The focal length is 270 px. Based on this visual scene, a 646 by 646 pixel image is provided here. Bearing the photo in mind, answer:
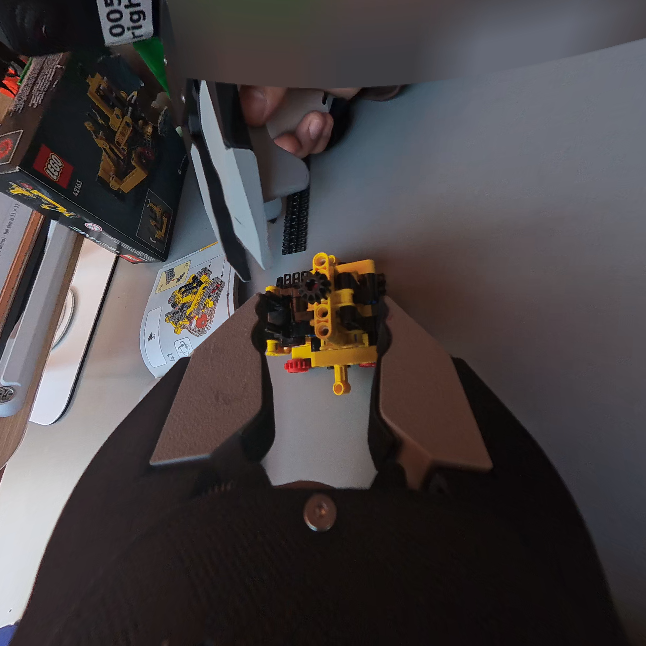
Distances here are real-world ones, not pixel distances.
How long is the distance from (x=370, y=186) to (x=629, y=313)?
169 mm

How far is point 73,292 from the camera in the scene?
0.34m

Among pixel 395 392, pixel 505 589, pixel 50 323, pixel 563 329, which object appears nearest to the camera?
pixel 505 589

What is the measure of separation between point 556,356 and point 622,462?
49 millimetres

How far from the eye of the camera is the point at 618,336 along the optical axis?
130mm

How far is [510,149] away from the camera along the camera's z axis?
0.17 m

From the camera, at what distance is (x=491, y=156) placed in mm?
178

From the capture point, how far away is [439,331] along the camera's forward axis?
0.531 feet

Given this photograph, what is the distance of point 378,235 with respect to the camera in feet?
0.64

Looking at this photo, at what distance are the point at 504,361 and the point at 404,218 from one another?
112 mm

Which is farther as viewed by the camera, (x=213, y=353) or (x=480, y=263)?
(x=480, y=263)

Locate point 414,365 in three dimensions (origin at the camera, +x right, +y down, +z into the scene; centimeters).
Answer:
(3.0, 1.4, 8.8)

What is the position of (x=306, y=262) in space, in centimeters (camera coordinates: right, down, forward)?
(-1.3, -4.7, 21.3)

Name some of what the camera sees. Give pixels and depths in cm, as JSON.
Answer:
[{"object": "red knob", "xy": [296, 365], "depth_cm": 15.9}, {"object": "black gear", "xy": [313, 286], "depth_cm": 12.7}, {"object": "yellow beam", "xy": [323, 307], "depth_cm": 12.6}, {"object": "grey table", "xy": [507, 244], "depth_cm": 16.0}, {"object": "yellow pin", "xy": [341, 379], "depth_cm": 15.5}]

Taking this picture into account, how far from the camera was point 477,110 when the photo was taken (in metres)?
0.19

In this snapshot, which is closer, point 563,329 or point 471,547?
point 471,547

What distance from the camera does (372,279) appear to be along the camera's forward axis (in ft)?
0.46

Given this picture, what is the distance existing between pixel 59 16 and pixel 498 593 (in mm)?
267
